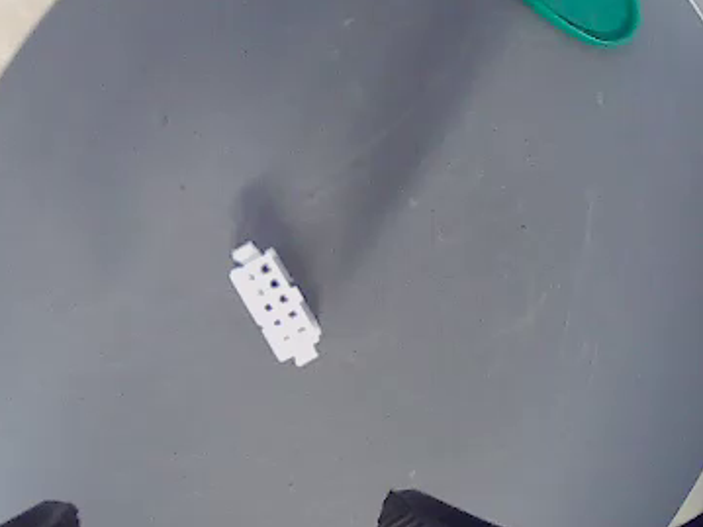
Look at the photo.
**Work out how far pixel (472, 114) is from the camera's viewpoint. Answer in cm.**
15.1 centimetres

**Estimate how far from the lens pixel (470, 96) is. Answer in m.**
0.151 metres

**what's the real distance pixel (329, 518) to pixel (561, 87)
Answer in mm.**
151 millimetres

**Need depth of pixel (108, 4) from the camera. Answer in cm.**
13.8 centimetres

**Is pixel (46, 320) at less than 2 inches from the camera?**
nope

